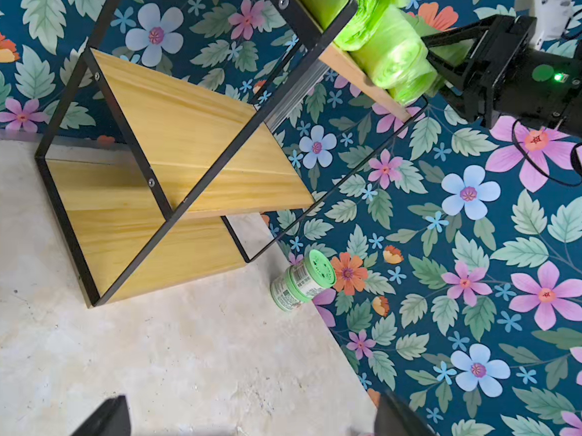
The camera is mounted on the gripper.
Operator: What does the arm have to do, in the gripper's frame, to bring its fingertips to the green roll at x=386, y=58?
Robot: 10.2 centimeters right, then 7.8 centimeters up, then 23.2 centimeters forward.
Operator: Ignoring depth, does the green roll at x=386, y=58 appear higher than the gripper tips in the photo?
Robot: Yes.
